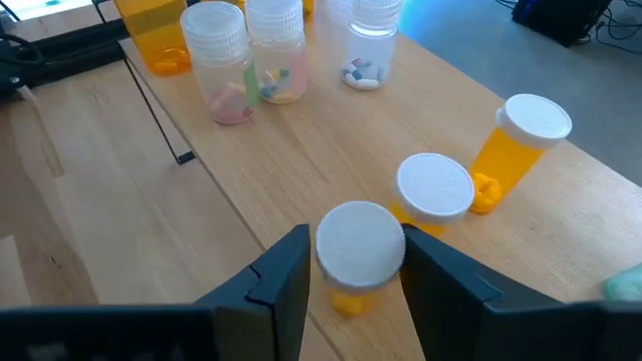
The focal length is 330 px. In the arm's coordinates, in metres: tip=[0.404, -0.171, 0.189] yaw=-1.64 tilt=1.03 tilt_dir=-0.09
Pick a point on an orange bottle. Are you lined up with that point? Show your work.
Orange bottle: pixel (358, 254)
Where the gripper would land if it went straight down: (359, 236)
Offset right in the picture ≈ -0.002 m
Offset up in the picture ≈ -0.012 m
Picture right, in the arm's axes = (cos(yaw), sin(yaw)) = (cos(-1.64), sin(-1.64)) = (-0.069, -0.998)
Picture up, in the arm's axes = (-sin(yaw), cos(yaw)) = (0.998, -0.069)
Move = offset right · picture right + offset up · picture up = -0.002 · (-0.069, -0.998) + (-0.012) · (0.998, -0.069) = (-0.012, 0.003) m
New position = tip + move = (0.404, -0.171) + (-0.012, 0.003) = (0.392, -0.168) m
Length of the move = √((-0.012)² + 0.003²) = 0.012 m
Lined up (within 0.02 m)? 0.012 < 0.02, so yes
